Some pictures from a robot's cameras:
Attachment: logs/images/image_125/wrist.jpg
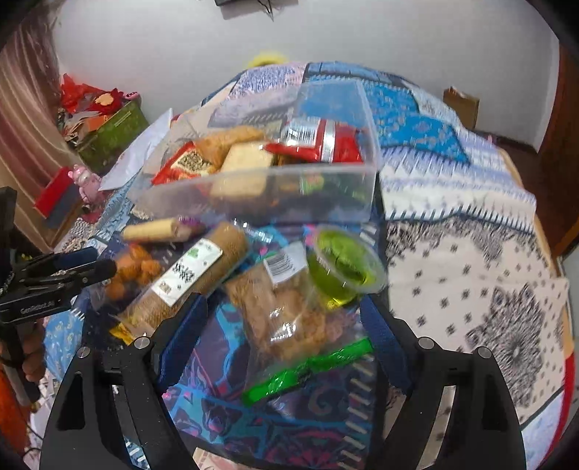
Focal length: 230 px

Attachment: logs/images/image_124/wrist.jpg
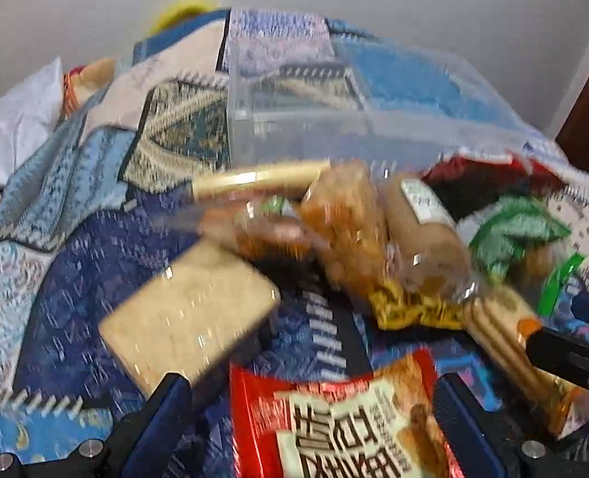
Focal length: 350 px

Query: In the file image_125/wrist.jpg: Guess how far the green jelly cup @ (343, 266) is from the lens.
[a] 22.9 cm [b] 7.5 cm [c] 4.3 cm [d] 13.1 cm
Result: d
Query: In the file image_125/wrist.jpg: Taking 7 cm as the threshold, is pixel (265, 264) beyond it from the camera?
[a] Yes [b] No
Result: a
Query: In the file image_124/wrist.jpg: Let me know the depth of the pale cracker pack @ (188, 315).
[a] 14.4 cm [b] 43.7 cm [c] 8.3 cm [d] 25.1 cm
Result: a
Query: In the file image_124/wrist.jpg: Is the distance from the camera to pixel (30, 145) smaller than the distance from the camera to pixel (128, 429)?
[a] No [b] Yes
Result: a
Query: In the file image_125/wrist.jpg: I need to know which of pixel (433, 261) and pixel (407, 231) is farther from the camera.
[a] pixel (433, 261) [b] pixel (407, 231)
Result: b
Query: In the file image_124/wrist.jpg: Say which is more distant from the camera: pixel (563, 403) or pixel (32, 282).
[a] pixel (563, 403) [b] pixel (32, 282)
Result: b
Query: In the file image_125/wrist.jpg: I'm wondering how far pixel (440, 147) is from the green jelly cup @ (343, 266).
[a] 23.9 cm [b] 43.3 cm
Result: a
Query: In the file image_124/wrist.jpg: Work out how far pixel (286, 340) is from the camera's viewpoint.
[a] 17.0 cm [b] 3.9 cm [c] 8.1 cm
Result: a
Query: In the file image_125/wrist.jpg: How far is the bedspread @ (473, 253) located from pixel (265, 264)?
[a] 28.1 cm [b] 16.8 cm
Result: b
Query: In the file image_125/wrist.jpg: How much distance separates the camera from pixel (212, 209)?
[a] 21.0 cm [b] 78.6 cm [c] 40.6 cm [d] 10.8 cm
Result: a
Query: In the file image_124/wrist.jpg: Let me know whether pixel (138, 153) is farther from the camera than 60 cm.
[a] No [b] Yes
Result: a
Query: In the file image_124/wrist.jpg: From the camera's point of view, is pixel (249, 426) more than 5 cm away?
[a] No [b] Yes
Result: b
